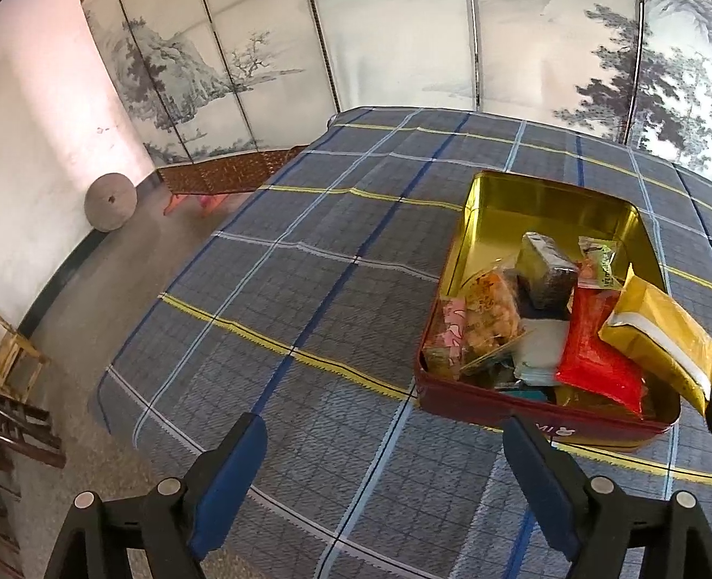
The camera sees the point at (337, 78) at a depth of 1014 mm.
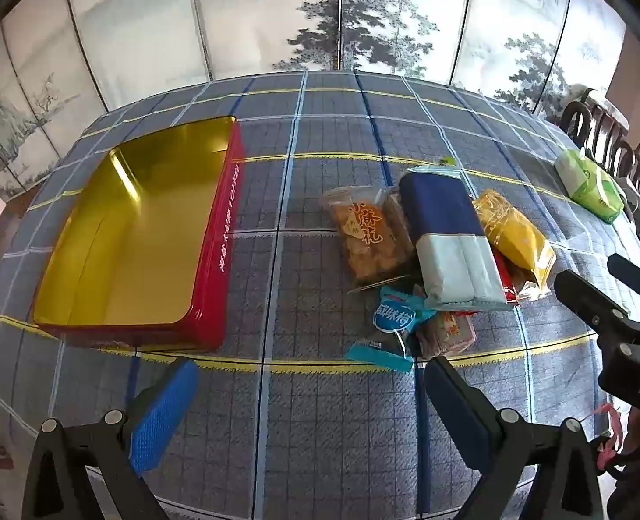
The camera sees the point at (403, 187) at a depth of 192 mm.
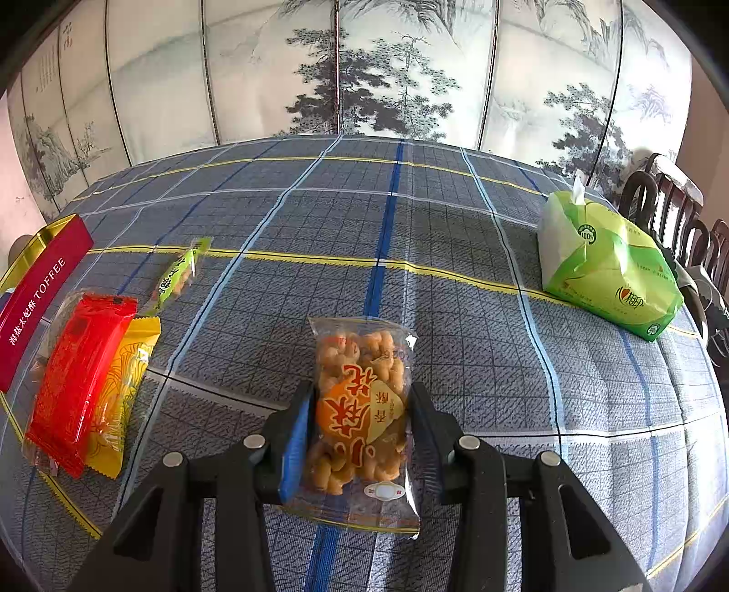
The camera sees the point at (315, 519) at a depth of 87 mm.
